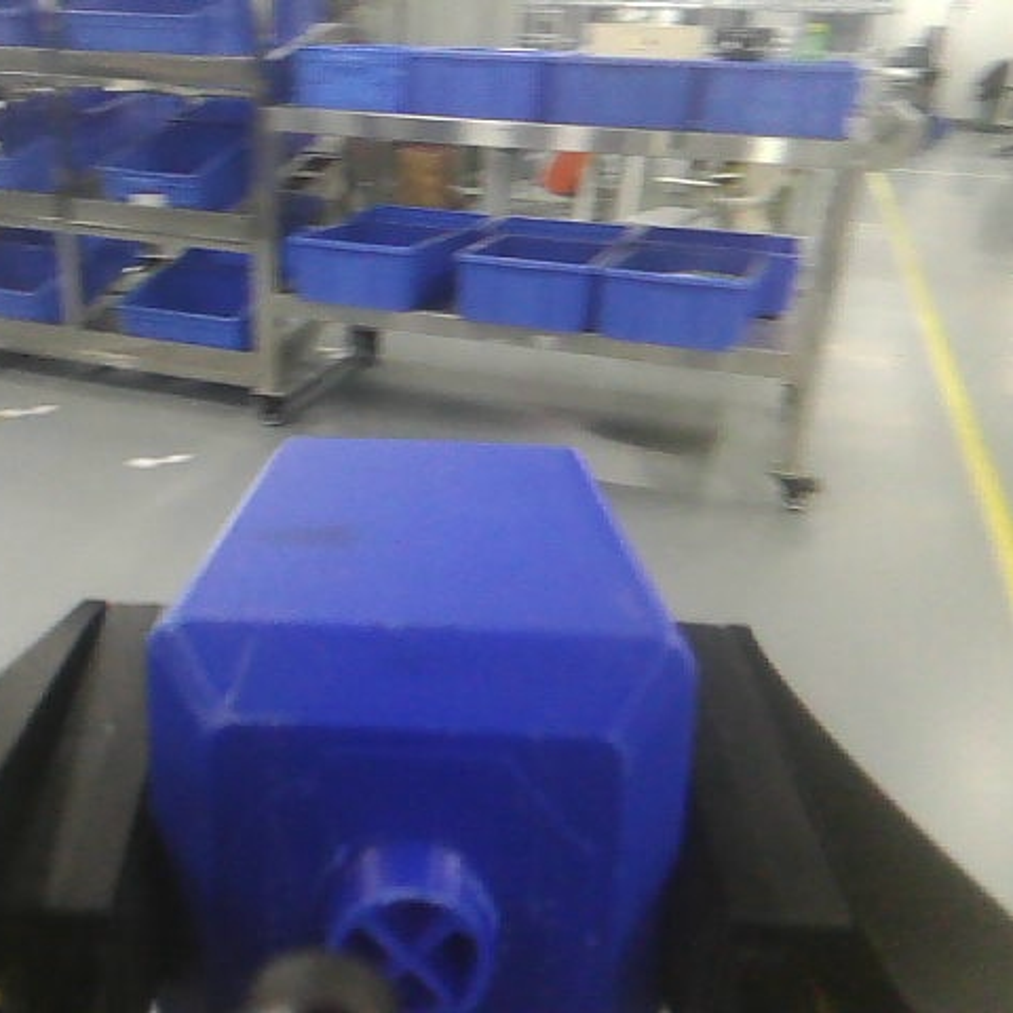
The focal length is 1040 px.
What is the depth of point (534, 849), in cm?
8.0
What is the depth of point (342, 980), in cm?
7.5
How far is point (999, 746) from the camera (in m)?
1.717
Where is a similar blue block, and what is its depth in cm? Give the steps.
Position in the image: (421, 695)
Edge pixels: (151, 721), (691, 732)
Apparent span = sqrt((691 - 151)**2 + (732 - 721)**2) = 540 px
Real span ~ 4.4 cm
Depth = focal length * real span / apparent span = 1040 * 4.4 / 540 = 8.5 cm
